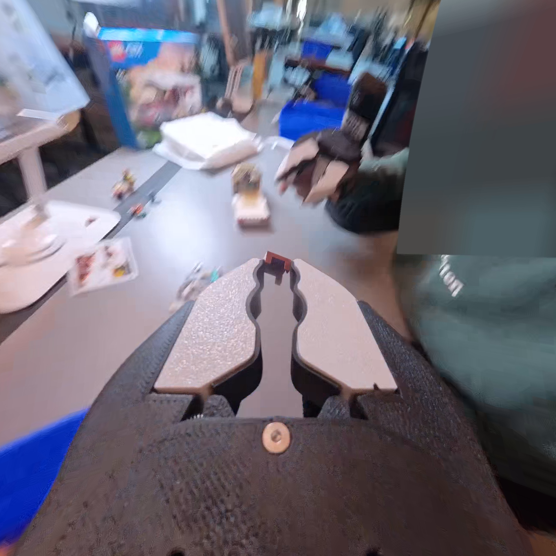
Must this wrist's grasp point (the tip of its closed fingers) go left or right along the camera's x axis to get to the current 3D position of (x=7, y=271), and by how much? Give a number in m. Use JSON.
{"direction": "left", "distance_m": 0.392}

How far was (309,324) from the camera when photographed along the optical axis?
0.274ft

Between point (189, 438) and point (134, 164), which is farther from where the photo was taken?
point (134, 164)

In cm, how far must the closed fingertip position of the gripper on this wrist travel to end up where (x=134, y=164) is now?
64.2

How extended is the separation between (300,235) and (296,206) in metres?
0.11

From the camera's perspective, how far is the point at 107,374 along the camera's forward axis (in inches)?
10.64

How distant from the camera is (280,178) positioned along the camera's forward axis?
319mm

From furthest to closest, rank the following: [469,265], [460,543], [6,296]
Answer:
1. [6,296]
2. [469,265]
3. [460,543]

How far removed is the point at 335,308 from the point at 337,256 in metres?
0.38

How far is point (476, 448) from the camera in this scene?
0.171 ft

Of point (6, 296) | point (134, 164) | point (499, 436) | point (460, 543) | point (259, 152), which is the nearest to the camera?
point (460, 543)

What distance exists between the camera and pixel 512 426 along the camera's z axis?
8.50 inches

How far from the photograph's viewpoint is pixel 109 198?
0.49 meters

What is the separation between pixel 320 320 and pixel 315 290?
0.02 meters

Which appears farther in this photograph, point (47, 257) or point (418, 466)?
point (47, 257)

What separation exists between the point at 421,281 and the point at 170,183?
0.57 metres

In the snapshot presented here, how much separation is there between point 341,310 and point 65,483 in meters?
0.08

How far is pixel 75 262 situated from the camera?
1.190ft

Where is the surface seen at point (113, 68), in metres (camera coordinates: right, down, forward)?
(-0.360, -0.460, 0.511)

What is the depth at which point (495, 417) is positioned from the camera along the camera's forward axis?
22.8cm

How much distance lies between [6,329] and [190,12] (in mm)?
1089

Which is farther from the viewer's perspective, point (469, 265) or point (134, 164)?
point (134, 164)

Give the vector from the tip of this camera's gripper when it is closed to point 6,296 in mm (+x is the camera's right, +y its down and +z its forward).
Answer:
(-364, 34, 169)

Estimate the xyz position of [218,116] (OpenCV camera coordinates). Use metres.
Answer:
(-0.226, -0.617, 0.892)

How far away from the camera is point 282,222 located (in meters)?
0.51

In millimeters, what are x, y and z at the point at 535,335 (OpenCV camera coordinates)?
(224, 50, 204)

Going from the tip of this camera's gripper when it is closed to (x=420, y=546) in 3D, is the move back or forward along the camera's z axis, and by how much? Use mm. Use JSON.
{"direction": "back", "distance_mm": 107}
